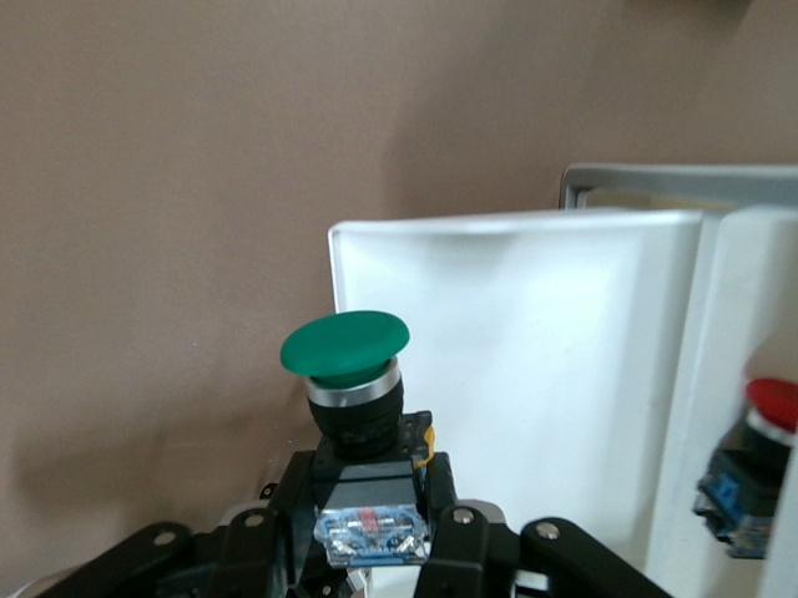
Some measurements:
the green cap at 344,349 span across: 3.8 cm
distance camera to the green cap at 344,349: 14.1 cm
